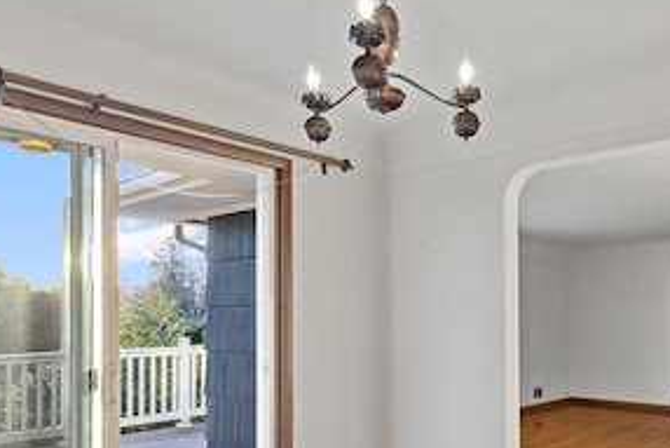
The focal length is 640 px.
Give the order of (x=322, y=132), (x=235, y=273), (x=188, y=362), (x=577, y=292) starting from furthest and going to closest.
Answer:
(x=577, y=292), (x=188, y=362), (x=235, y=273), (x=322, y=132)

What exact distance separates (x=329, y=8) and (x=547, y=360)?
695 centimetres

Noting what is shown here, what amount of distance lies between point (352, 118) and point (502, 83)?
2.93ft

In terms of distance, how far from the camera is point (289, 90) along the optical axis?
3.24 m

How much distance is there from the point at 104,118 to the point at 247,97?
2.29 ft

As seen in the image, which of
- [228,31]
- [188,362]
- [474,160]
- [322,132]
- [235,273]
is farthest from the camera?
[188,362]

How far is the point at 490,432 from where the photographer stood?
3109 millimetres

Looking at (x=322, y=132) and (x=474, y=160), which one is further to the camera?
(x=474, y=160)

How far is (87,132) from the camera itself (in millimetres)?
2699

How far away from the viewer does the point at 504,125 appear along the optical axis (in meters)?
3.25

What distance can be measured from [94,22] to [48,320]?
1.12 metres

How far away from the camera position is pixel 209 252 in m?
4.81

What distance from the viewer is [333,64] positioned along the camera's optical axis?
285 cm

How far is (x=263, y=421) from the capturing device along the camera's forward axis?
3.17 m

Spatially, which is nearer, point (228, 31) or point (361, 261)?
point (228, 31)

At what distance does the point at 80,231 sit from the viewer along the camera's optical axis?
8.76 feet

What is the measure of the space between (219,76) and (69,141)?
2.39 ft

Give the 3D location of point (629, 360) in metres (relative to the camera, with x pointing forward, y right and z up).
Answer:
(7.89, 3.92, -1.80)

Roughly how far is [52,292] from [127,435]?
4559 millimetres

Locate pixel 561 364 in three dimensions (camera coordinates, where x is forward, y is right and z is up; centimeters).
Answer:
(836, 316, -195)

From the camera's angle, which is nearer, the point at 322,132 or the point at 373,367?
the point at 322,132

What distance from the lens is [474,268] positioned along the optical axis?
3.31 metres

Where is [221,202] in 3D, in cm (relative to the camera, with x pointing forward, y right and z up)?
(506, -82, 12)
